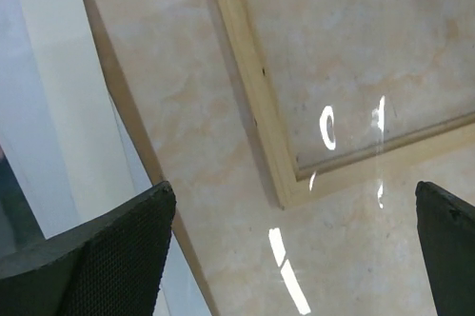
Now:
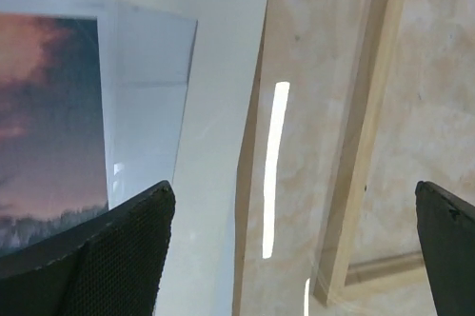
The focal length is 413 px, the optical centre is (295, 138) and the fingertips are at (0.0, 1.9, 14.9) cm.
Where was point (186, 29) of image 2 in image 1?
[10, 2]
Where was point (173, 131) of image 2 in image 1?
[37, 89]
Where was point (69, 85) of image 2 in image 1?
out of view
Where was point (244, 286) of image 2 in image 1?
[180, 207]
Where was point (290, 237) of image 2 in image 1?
[212, 147]
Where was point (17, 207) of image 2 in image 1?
out of view
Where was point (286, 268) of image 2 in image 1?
[224, 181]
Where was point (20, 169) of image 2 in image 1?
out of view
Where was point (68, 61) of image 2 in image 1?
out of view
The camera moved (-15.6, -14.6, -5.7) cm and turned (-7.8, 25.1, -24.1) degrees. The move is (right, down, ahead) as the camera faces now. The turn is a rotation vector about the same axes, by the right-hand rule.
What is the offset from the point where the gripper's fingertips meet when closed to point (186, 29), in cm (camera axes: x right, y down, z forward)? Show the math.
Match in image 1: (10, 2)
Lens distortion: small
With the camera's turn undone = (10, 2) rotated by (7.8, -25.1, 24.1) degrees = (-279, -405)
Disparity in x = -279 - 186 = -465 px
Pixels from centre = -279 - 295 = -574 px
Depth = (focal length * move right - pixels from centre * move ahead) / disparity = (413 * (-15.6) - (-574) * (-5.7)) / (-465) = (-6442.8 - 3271.8) / (-465) = -9714.6 / (-465) = 20.9 cm
Right of the camera = (x - centre x) * depth / focal length = (186 - 295) * 20.9 / 413 = -5.5 cm
Down from the camera = (y - centre y) * depth / focal length = (29 - 138) * 20.9 / 413 = -5.5 cm
Offset = (right, down, depth) - fingertips = (-5.5, -5.5, 20.9) - (0.0, 1.9, 14.9) = (-5.5, -7.4, 6.0) cm
Between the fingers? no
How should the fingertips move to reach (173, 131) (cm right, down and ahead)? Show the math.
Match in image 1: (37, 89)
Lens distortion: small
With the camera's turn undone = (37, 89) rotated by (7.8, -25.1, 24.1) degrees = (-268, -230)
Disparity in x = -268 - 173 = -441 px
Pixels from centre = -268 - 295 = -563 px
Depth = (focal length * move right - pixels from centre * move ahead) / disparity = (413 * (-15.6) - (-563) * (-5.7)) / (-441) = (-6442.8 - 3209.1) / (-441) = -9651.9 / (-441) = 21.9 cm
Right of the camera = (x - centre x) * depth / focal length = (173 - 295) * 21.9 / 413 = -6.5 cm
Down from the camera = (y - centre y) * depth / focal length = (131 - 138) * 21.9 / 413 = -0.4 cm
Offset = (right, down, depth) - fingertips = (-6.5, -0.4, 21.9) - (0.0, 1.9, 14.9) = (-6.5, -2.3, 7.0) cm
Between the fingers? no
